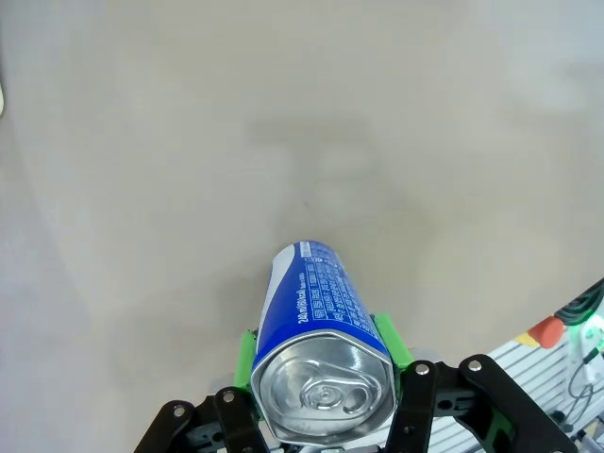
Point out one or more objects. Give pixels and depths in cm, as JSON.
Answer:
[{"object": "blue can", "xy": [319, 312], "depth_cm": 11.1}]

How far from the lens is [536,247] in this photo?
0.809 ft

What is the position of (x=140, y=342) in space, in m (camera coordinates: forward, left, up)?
(0.239, 0.128, -0.087)

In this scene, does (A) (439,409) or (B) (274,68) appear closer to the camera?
(A) (439,409)

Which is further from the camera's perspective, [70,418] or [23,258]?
[70,418]

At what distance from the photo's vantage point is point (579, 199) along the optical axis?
0.791 ft

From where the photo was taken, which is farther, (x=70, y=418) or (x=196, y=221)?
(x=70, y=418)

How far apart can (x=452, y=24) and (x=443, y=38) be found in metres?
0.017

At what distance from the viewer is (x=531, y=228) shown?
0.796 ft

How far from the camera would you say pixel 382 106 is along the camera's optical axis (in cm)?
21.6

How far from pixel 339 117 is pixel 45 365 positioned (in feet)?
1.095

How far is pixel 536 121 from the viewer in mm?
224

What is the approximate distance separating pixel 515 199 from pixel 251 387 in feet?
0.795

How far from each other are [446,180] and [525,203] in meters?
0.079

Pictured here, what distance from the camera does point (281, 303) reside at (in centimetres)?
12.8

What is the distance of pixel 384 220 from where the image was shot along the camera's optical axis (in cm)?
23.2

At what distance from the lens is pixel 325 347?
0.327ft

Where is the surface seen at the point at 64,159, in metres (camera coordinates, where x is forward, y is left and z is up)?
(0.206, 0.176, 0.053)
